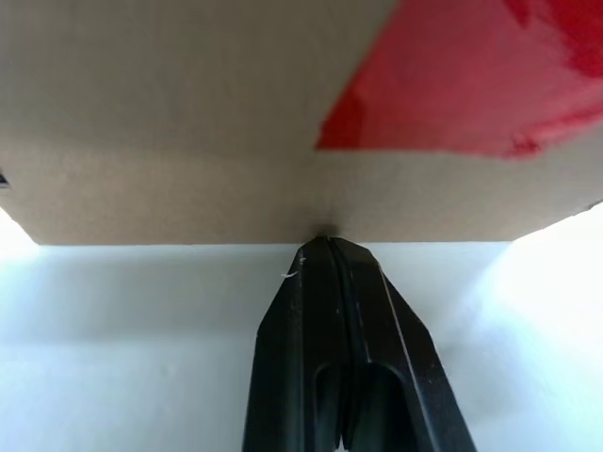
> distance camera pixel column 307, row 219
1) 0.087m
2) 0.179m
1
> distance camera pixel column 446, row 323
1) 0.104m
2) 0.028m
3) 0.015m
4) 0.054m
1
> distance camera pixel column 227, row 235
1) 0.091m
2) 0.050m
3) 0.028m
1
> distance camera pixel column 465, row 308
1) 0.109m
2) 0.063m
1
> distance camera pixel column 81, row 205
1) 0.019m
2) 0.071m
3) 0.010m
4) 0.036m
2
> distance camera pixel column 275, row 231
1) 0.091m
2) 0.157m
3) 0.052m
1
